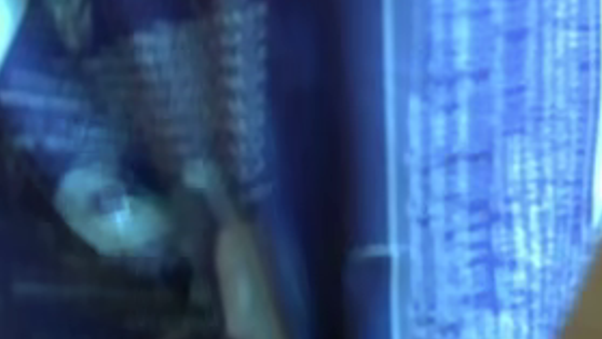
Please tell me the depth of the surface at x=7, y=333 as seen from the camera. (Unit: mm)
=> 123mm
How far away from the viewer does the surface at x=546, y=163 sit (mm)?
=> 70mm
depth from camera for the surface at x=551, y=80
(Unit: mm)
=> 69mm
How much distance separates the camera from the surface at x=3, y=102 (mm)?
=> 111mm
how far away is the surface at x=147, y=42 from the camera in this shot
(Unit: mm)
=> 96mm
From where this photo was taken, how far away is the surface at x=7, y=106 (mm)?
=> 111mm
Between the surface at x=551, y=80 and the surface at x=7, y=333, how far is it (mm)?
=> 96mm
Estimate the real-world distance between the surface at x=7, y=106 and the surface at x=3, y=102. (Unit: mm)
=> 1mm
